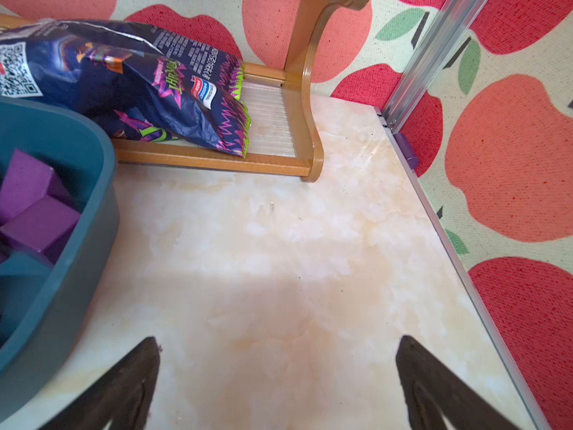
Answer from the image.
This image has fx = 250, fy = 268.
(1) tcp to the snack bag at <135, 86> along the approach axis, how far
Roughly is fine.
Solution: Roughly 14 cm ahead of the tips.
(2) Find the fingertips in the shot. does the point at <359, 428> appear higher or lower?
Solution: The point at <359, 428> is lower in the shot.
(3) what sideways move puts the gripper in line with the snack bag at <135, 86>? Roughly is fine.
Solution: Roughly 11 cm left for the snack bag at <135, 86>.
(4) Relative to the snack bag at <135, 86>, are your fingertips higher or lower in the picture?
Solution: In the picture, the fingertips appear lower than the snack bag at <135, 86>.
